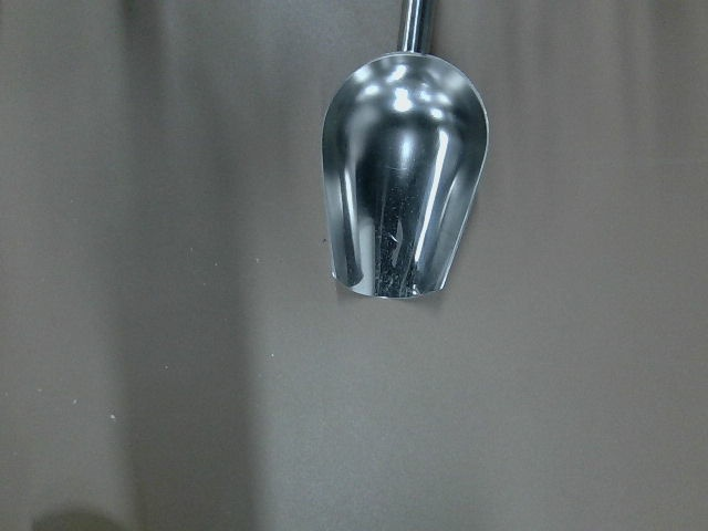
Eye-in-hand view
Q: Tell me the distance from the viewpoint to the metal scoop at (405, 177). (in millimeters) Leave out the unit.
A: 302
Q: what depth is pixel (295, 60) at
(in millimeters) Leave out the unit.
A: 329
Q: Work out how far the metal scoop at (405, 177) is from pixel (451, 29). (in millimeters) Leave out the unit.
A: 110
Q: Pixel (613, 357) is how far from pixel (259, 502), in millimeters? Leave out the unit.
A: 256
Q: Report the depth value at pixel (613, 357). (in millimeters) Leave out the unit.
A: 342
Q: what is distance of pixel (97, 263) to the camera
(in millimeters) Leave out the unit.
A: 333
